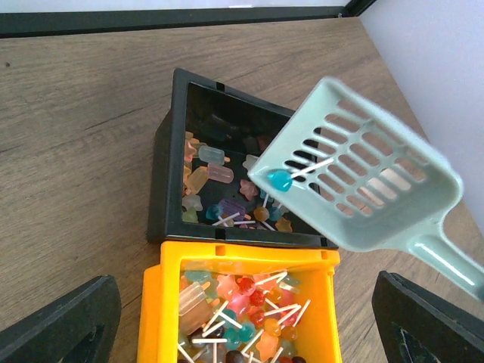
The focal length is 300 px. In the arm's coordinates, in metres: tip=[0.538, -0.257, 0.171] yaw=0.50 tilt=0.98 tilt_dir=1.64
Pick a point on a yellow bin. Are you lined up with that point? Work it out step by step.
Yellow bin: at (170, 272)
Where the gripper would land if lowered vertically: (168, 301)
Error right in the image ≈ -0.001 m
Error up in the image ≈ 0.014 m
Image right, in the arm's axes = (cos(yaw), sin(yaw)) = (cos(0.50), sin(0.50)) = (0.878, 0.479)
Image up, in the arm's axes = (-sin(yaw), cos(yaw)) = (-0.479, 0.878)
Move = error right × image right + error up × image up = -0.001 × (0.878, 0.479) + 0.014 × (-0.479, 0.878) = (-0.008, 0.012) m
New position = tip + move = (0.538, -0.257) + (-0.008, 0.012) = (0.530, -0.245) m
Distance to move = √((-0.008)² + 0.012²) = 0.014 m
Lined up (within 0.02 m)? 0.014 < 0.02, so yes
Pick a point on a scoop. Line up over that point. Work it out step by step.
Scoop: at (363, 181)
Where the gripper would land if lowered vertically: (168, 301)
Error right in the image ≈ 0.105 m
Error up in the image ≈ 0.073 m
Image right, in the arm's axes = (cos(yaw), sin(yaw)) = (cos(0.50), sin(0.50)) = (0.878, 0.479)
Image up, in the arm's axes = (-sin(yaw), cos(yaw)) = (-0.479, 0.878)
Move = error right × image right + error up × image up = 0.105 × (0.878, 0.479) + 0.073 × (-0.479, 0.878) = (0.057, 0.114) m
New position = tip + move = (0.538, -0.257) + (0.057, 0.114) = (0.595, -0.143) m
Distance to move = √(0.057² + 0.114²) = 0.127 m
Lined up before the move (within 0.02 m)? 0.127 ≥ 0.02, so no
